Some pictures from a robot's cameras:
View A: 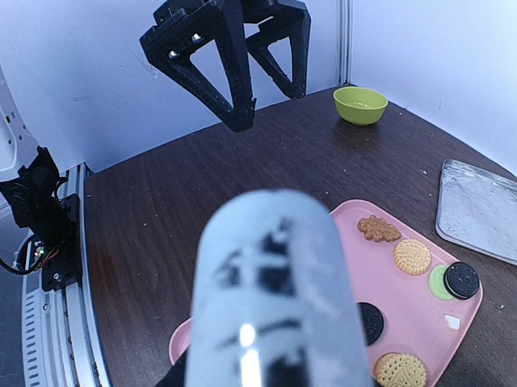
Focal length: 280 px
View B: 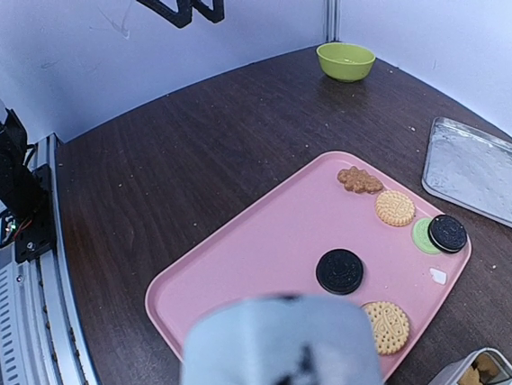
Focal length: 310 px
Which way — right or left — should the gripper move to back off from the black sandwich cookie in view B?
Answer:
Left
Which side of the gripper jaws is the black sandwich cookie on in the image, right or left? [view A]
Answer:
Right
